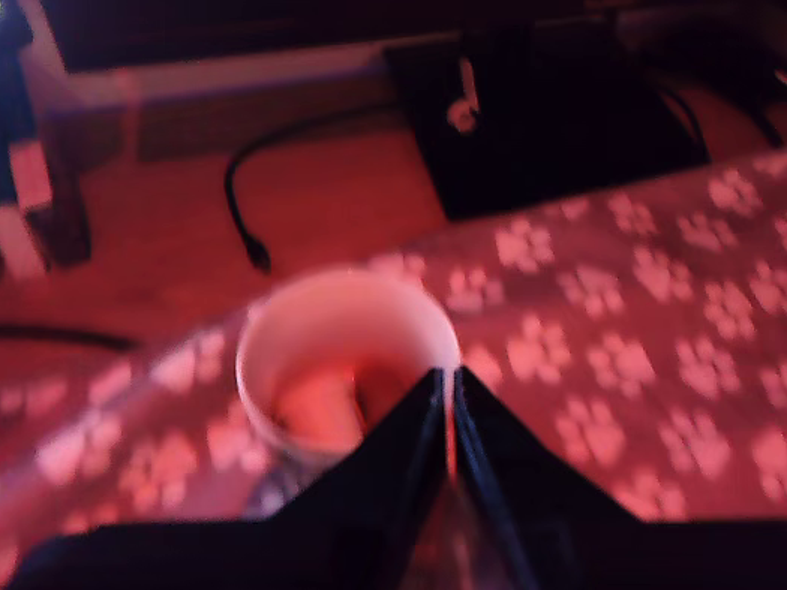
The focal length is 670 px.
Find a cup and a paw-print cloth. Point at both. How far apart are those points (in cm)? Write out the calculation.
Cup: at (336, 331), depth ≈ 29.3 cm
Paw-print cloth: at (687, 330), depth ≈ 35.3 cm
Offset in the image plane ≈ 17.5 cm
Depth offset = 35.3 - 29.3 = 6.0 cm
Straight-line distance = √(offset in the image plane² + depth offset²) = √(17.5² + 6.0²) = 18.5 cm
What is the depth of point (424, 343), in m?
0.275
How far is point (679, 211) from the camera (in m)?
0.400
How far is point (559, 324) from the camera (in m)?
0.341
